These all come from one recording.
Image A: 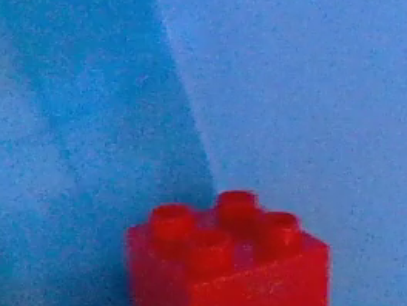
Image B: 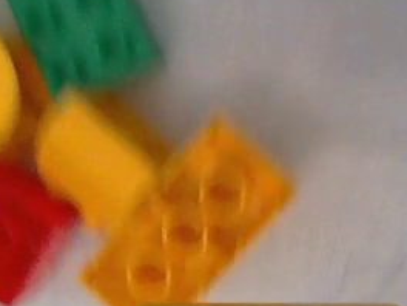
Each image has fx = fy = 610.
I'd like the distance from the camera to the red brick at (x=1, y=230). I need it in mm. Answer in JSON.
{"result_mm": 183}
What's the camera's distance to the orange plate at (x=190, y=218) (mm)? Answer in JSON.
{"result_mm": 171}
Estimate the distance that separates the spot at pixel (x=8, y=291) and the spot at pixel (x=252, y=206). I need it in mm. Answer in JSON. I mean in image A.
{"result_mm": 51}
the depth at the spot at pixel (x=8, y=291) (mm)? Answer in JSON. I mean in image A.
{"result_mm": 124}
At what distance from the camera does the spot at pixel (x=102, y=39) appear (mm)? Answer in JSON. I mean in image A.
{"result_mm": 131}
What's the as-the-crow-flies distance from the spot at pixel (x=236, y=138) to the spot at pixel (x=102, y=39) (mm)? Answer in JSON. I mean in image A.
{"result_mm": 36}
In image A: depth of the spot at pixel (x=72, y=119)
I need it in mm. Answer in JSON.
{"result_mm": 129}
